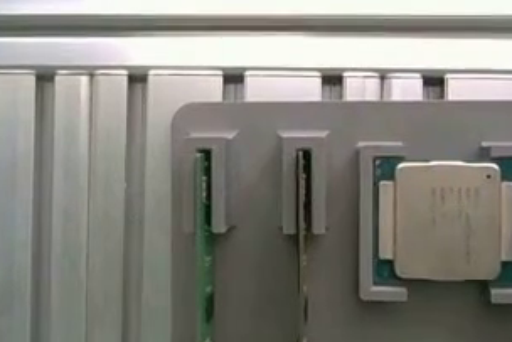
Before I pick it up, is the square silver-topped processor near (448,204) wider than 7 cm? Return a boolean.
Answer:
false
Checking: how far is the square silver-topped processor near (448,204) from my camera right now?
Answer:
Approximately 24.1 cm.
